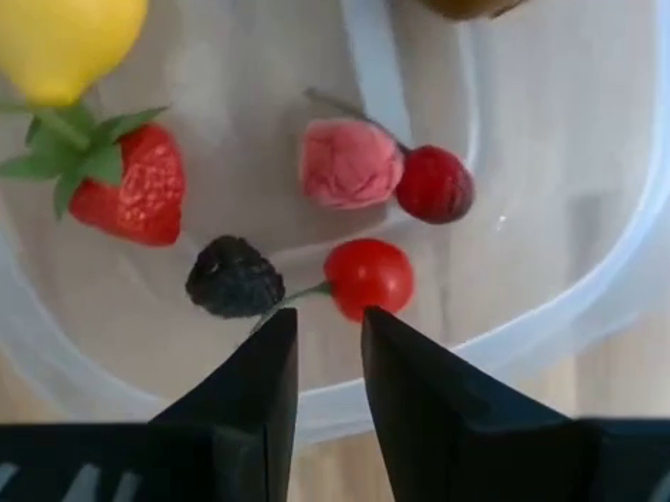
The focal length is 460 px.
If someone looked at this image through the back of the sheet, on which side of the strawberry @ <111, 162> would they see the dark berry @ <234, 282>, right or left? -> left
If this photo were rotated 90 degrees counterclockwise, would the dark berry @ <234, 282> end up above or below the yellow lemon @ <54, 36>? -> above
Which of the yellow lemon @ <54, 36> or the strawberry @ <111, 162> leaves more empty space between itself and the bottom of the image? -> the yellow lemon
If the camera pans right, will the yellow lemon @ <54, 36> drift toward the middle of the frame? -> no
